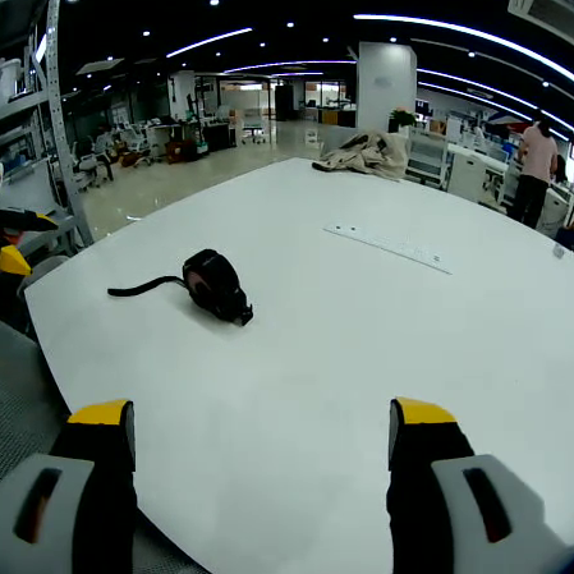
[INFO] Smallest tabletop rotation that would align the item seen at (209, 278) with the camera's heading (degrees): 86 degrees
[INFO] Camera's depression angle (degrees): 39 degrees
